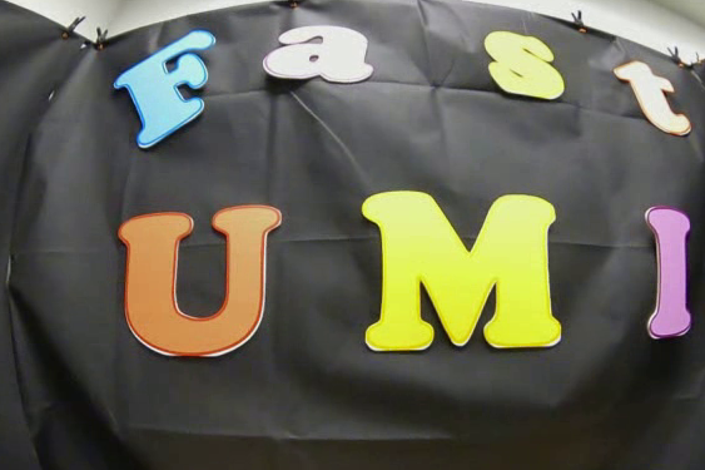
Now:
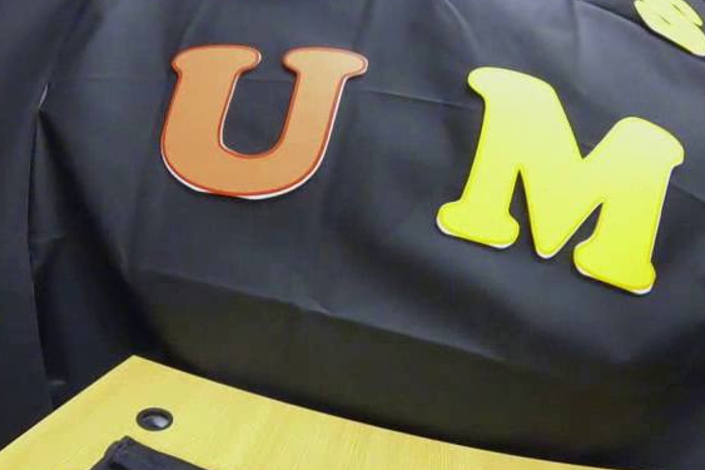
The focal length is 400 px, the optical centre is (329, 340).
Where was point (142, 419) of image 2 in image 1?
out of view
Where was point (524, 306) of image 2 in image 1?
[457, 389]
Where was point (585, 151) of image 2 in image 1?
[469, 244]
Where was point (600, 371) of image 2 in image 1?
[542, 419]
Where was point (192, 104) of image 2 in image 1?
[144, 275]
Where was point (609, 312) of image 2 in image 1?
[531, 369]
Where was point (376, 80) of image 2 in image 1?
[290, 229]
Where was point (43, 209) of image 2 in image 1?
[34, 376]
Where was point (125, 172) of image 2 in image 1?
[99, 343]
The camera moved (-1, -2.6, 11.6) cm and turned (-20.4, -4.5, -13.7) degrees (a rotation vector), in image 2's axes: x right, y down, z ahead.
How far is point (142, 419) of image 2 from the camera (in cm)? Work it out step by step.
Match in image 1: out of view, so can't triangulate
Estimated depth ≈ 52.3 cm
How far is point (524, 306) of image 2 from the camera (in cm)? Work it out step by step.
Match in image 1: (457, 389)
Lens distortion: too large to triangulate
Estimated depth ≈ 49.1 cm
